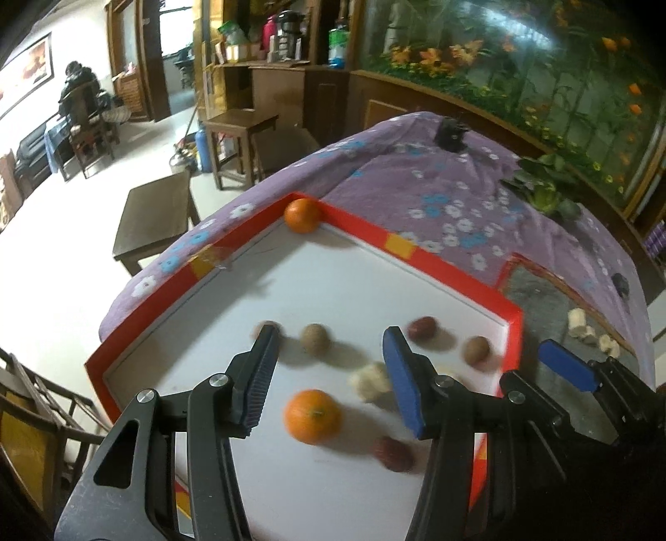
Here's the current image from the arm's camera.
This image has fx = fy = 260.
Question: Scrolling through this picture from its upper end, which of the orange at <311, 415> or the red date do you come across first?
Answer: The red date.

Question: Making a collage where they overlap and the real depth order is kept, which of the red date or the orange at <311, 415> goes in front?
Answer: The orange.

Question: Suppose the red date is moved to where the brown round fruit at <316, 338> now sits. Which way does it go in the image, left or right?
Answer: Left.

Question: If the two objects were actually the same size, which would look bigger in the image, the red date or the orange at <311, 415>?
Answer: The orange.

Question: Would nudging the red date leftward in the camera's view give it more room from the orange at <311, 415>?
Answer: No.

